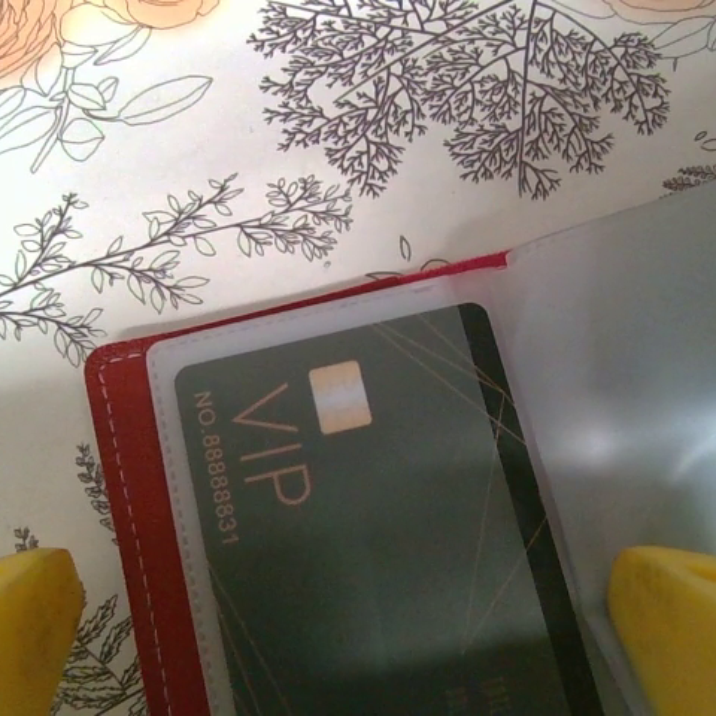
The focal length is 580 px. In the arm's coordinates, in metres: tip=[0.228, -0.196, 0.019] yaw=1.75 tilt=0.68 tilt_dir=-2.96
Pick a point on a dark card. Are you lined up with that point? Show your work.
Dark card: pixel (364, 552)
Where the gripper would land, going straight down: (365, 571)
Offset right in the picture: about 0.001 m
Offset up in the picture: about 0.003 m
Picture right, in the arm's axes = (cos(yaw), sin(yaw)) = (cos(1.75), sin(1.75)) = (-0.178, 0.984)
Picture up, in the arm's axes = (-sin(yaw), cos(yaw)) = (-0.984, -0.178)
Move = offset right * picture right + offset up * picture up = 0.001 * (-0.178, 0.984) + 0.003 * (-0.984, -0.178) = (-0.003, 0.000) m
New position = tip + move = (0.228, -0.196) + (-0.003, 0.000) = (0.225, -0.196) m
Distance to move = sqrt((-0.003)^2 + 0.000^2) = 0.003 m
Lined up (within 0.02 m)? 0.003 < 0.02, so yes
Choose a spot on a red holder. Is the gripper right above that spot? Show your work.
Red holder: pixel (126, 492)
Where the gripper would land, going straight down: (365, 571)
Offset right in the picture: about -0.040 m
Offset up in the picture: about 0.012 m
Picture right, in the arm's axes = (cos(yaw), sin(yaw)) = (cos(1.75), sin(1.75)) = (-0.178, 0.984)
Picture up, in the arm's axes = (-sin(yaw), cos(yaw)) = (-0.984, -0.178)
Move = offset right * picture right + offset up * picture up = -0.040 * (-0.178, 0.984) + 0.012 * (-0.984, -0.178) = (-0.005, -0.041) m
New position = tip + move = (0.228, -0.196) + (-0.005, -0.041) = (0.223, -0.237) m
Distance to move = sqrt((-0.005)^2 + (-0.041)^2) = 0.041 m
Lined up (within 0.02 m)? 0.041 >= 0.02, so no
